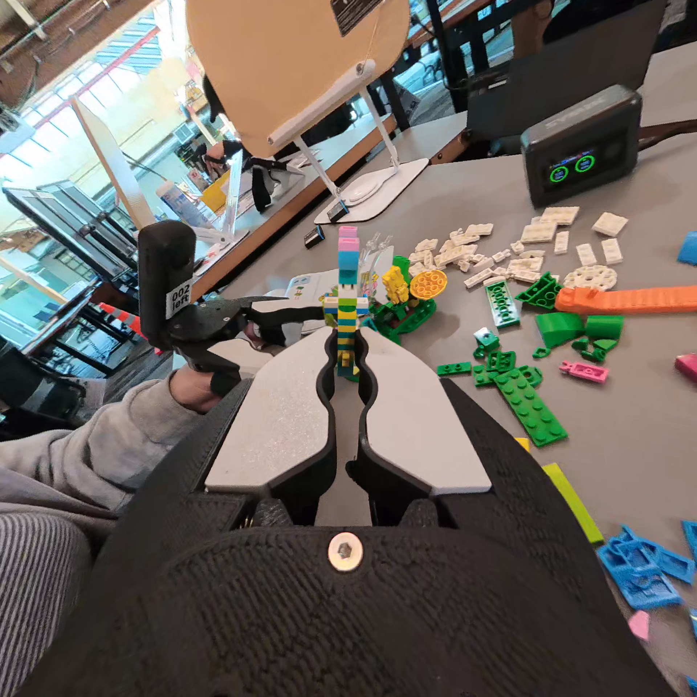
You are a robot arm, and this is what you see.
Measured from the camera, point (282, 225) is 72.9cm away.
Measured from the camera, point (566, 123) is 23.7cm away.
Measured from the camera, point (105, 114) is 466.8cm away.
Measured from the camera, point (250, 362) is 23.0cm away.
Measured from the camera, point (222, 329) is 26.4cm away.
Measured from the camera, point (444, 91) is 348.2cm away.
